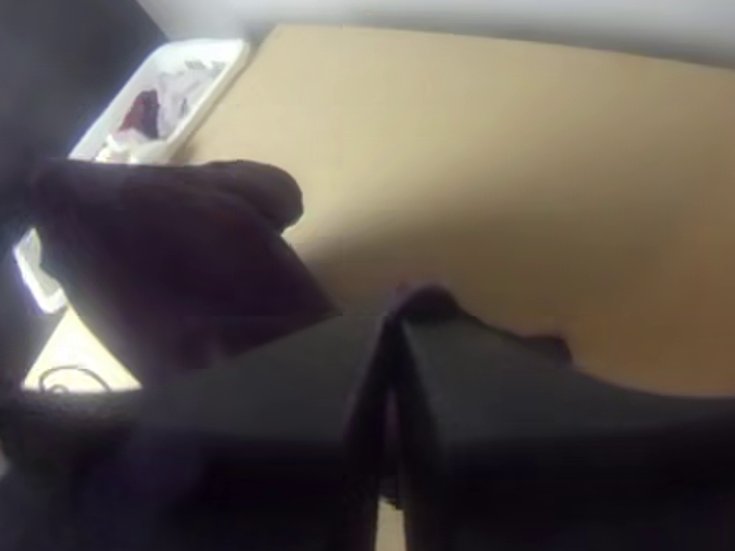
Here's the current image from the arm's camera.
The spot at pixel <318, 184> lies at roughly 65.8 centimetres from the camera.
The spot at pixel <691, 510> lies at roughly 4.0 centimetres from the camera.
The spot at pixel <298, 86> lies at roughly 77.4 centimetres from the camera.
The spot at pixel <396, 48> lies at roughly 71.5 centimetres from the camera.
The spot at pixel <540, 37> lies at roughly 73.8 centimetres from the camera.
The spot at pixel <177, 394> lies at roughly 5.3 centimetres from the camera.
